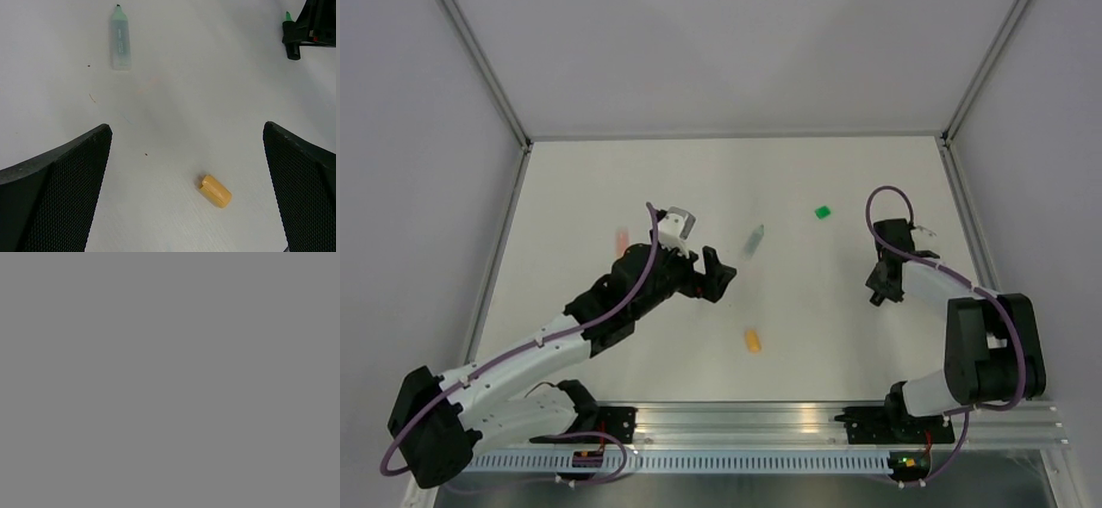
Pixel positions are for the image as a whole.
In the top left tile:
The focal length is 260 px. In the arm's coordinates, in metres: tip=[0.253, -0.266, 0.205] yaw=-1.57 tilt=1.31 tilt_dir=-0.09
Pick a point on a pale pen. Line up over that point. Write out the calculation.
Pale pen: pixel (120, 38)
Where the gripper would land: (135, 173)
Offset right in the image ~ -0.037 m
Offset up in the image ~ 0.179 m
Image right, in the arm's axes = (cos(yaw), sin(yaw)) = (cos(-1.57), sin(-1.57)) = (0.001, -1.000)
Image up, in the arm's axes = (-sin(yaw), cos(yaw)) = (1.000, 0.001)
Move = offset right * image right + offset up * image up = -0.037 * (0.001, -1.000) + 0.179 * (1.000, 0.001) = (0.179, 0.037) m
New position = tip + move = (0.253, -0.266) + (0.179, 0.037) = (0.432, -0.229) m
Length of the move = sqrt(0.179**2 + 0.037**2) = 0.183 m
Lined up to begin with (within 0.02 m)? 0.183 >= 0.02, so no
